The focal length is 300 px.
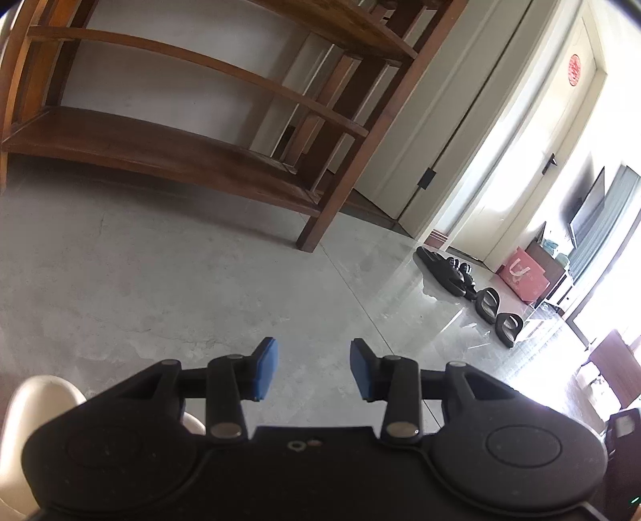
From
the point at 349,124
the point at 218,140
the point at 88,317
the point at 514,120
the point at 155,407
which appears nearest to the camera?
the point at 155,407

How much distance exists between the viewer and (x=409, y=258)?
1.012 meters

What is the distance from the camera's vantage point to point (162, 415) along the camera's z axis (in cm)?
6.1

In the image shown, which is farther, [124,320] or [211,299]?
[211,299]

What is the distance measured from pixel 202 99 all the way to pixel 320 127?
0.310m

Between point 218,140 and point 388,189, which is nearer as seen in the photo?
point 218,140

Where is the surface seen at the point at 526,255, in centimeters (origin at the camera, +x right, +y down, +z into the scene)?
(154.5, -13.3, 181.4)

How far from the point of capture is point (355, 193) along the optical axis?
4.512 feet

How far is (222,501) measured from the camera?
4.0 centimetres

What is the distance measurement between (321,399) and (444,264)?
819 millimetres

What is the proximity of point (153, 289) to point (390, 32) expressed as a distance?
0.552m

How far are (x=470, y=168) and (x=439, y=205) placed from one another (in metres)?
0.230

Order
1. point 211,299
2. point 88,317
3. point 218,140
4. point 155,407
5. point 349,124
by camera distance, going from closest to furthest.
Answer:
point 155,407 < point 88,317 < point 211,299 < point 349,124 < point 218,140

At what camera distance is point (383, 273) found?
2.552 ft

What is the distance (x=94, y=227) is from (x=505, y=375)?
992mm

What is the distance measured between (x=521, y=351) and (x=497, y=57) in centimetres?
130.6

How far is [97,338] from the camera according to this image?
0.811ft

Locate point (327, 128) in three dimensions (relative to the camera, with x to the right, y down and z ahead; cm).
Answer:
(2.3, -33.9, 63.8)

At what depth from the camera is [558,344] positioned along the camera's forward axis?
5.087ft

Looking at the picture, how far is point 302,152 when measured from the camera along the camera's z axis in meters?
0.753

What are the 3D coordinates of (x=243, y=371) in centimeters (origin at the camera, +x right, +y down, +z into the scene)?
(-2.3, 3.1, 8.9)

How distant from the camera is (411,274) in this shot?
0.892 m

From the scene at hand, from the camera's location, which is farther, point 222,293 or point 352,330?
point 352,330
